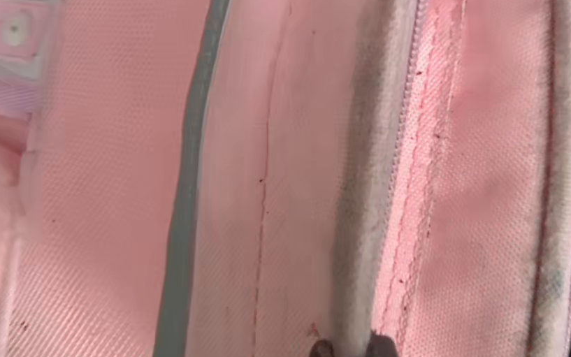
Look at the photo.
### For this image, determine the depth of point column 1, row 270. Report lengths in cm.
approximately 22.7 cm

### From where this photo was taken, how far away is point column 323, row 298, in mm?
approximately 98 mm

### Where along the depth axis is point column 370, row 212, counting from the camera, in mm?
approximately 92 mm

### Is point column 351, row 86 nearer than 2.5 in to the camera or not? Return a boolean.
false

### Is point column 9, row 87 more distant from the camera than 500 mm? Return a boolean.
false

